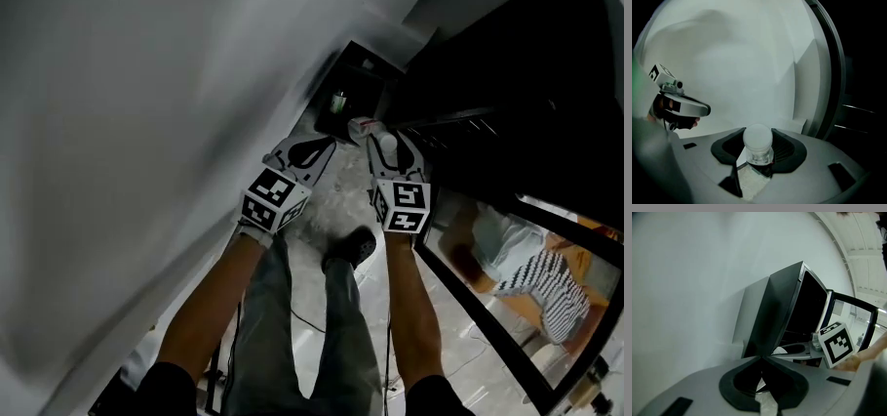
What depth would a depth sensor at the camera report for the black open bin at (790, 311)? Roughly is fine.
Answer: 331 mm
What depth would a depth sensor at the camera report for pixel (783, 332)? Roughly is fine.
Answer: 345 mm
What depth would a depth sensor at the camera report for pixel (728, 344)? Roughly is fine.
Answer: 548 mm
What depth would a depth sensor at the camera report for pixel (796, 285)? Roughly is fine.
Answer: 314 mm
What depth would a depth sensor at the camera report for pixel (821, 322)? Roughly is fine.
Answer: 468 mm
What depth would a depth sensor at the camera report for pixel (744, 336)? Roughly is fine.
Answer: 677 mm
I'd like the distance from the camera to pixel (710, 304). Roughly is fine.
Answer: 445 mm
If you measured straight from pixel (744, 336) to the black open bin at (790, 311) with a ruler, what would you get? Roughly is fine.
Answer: 502 mm
